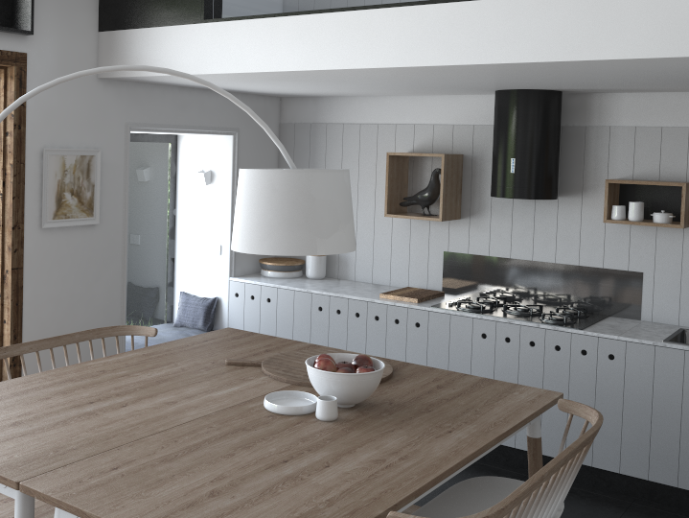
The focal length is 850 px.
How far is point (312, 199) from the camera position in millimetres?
2843

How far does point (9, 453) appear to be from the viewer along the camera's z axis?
2729 mm

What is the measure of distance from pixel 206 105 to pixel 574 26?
3.15 metres

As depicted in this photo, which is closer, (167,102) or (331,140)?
(167,102)

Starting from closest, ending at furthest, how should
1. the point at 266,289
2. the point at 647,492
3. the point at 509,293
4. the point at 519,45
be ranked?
the point at 519,45 → the point at 647,492 → the point at 509,293 → the point at 266,289

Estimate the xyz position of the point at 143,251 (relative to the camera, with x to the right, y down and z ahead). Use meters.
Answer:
(-1.55, -0.05, 6.45)

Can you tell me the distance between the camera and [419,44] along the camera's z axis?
12.9 feet

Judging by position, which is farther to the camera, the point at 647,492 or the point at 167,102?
the point at 167,102

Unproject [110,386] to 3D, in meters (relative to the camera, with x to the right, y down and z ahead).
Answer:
(-0.97, 0.52, 3.51)

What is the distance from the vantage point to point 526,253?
18.8ft

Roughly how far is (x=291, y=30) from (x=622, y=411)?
280 cm

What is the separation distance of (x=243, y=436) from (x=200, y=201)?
149 inches

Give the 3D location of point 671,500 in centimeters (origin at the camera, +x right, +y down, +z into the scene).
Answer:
(177, 130, 485)

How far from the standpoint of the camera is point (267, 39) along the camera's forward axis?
14.4 ft

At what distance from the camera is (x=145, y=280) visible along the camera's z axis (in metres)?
6.50

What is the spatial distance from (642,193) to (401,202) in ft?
5.26

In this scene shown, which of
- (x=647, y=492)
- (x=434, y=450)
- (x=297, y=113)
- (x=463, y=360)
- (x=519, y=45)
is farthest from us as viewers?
(x=297, y=113)

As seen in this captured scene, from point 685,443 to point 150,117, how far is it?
3755 millimetres

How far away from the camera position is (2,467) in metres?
2.61

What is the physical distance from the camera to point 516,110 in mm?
5246

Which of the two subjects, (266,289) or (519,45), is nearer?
(519,45)

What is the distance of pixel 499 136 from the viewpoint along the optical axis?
5350 millimetres

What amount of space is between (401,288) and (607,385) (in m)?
1.75
